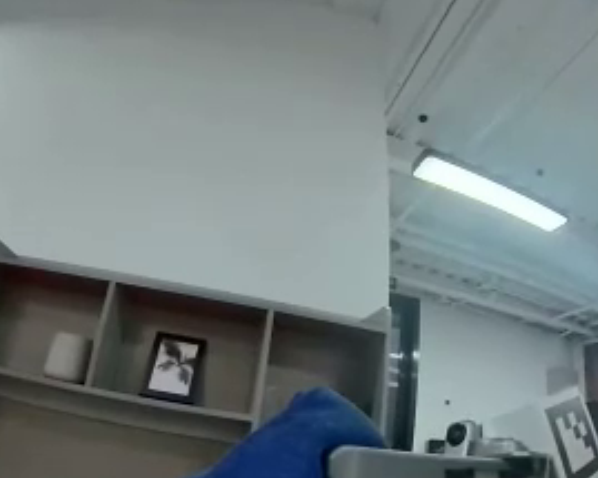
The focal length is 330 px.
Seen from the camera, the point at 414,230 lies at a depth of 3.11 m.
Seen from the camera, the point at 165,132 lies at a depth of 0.98 m.
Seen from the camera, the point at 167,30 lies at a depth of 1.27 m.
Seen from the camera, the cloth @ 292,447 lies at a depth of 0.15 m.
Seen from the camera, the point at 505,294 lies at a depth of 4.08 m.
